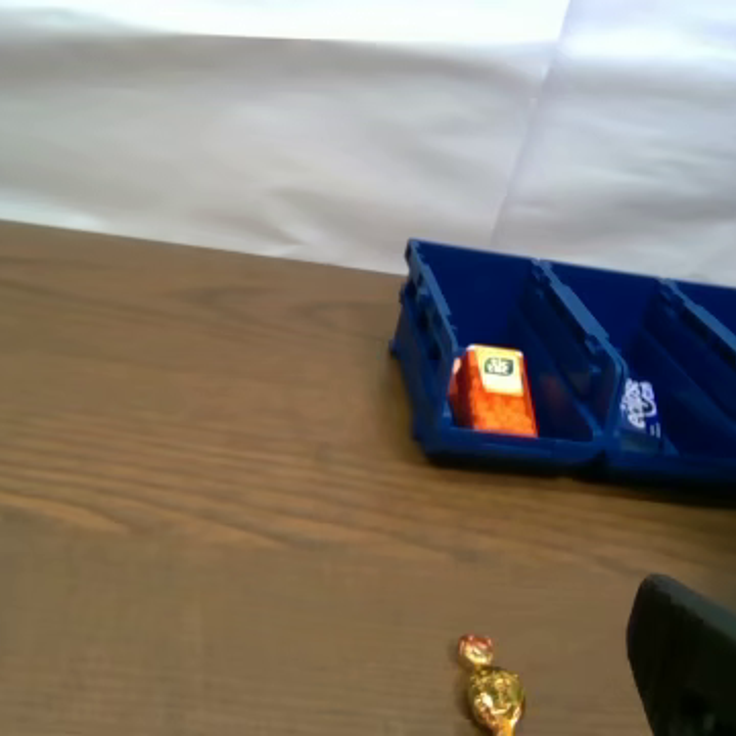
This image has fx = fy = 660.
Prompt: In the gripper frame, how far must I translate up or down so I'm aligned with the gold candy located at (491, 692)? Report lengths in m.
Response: down 0.156 m

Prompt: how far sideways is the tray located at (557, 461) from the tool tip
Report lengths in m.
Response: right 0.134 m

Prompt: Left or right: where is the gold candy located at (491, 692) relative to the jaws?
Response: right

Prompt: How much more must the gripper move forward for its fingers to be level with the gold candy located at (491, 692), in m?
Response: 0.110 m

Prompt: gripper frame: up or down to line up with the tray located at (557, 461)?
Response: down

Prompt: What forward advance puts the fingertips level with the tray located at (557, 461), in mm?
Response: 256 mm

